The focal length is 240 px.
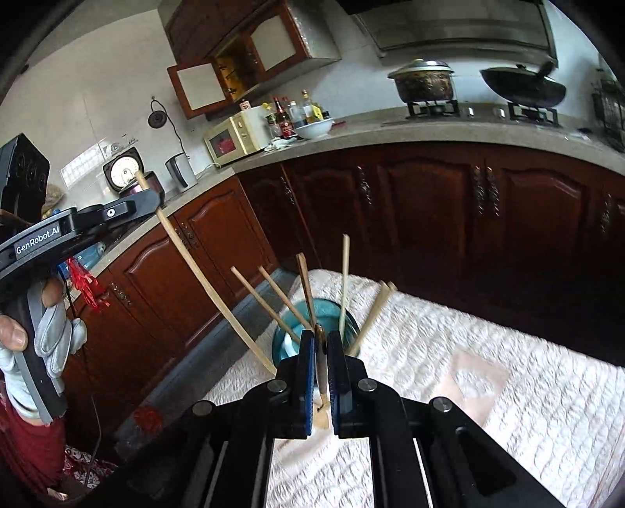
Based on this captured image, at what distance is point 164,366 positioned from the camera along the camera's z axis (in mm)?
1139

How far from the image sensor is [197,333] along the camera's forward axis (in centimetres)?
127.7

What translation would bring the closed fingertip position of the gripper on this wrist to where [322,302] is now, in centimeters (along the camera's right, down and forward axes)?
(1.0, -0.2, 21.2)

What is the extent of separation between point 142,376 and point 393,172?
158.1 cm

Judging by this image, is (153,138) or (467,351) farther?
(153,138)

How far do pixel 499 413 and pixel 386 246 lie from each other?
78.4 centimetres

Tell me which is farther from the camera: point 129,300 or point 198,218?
point 198,218

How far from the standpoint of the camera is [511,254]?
581 millimetres

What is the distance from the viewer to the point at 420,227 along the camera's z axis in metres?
0.781

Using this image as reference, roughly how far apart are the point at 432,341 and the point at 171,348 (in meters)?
1.333

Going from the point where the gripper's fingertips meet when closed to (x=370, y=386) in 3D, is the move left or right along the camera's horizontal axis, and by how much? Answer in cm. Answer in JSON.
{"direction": "right", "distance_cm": 1.9}

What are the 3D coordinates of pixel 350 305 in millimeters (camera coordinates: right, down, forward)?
(68, 52, 453)

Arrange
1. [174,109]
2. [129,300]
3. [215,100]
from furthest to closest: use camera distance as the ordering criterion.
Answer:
[174,109], [215,100], [129,300]

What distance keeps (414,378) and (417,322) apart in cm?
9.1

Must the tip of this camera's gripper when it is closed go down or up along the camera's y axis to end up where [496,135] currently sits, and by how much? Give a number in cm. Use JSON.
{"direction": "up", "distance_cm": 39.8}

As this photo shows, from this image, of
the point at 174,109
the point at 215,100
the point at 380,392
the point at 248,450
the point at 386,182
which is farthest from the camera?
the point at 174,109

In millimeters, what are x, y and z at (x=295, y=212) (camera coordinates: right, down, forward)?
(-96, -320, 1147)

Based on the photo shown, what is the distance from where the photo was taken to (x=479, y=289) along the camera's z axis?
2.475 ft

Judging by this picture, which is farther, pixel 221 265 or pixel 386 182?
pixel 221 265

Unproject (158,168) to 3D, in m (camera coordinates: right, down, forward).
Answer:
(-1.109, -0.773, 1.305)

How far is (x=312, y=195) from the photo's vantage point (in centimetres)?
100.8

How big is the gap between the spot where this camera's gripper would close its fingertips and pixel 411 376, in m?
0.287

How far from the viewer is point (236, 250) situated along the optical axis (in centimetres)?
135.3

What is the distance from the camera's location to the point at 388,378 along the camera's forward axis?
355 millimetres

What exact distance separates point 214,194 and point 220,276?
468 millimetres

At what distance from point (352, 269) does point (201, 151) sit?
1.437 metres

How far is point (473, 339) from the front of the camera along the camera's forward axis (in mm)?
300
